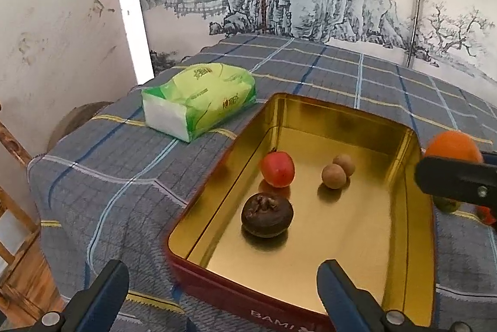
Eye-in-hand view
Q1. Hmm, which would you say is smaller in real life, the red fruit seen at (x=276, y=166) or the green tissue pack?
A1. The red fruit

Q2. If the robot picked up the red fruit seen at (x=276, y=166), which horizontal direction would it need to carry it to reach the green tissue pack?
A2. Left

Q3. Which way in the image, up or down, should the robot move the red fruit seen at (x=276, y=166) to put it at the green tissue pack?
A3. Up

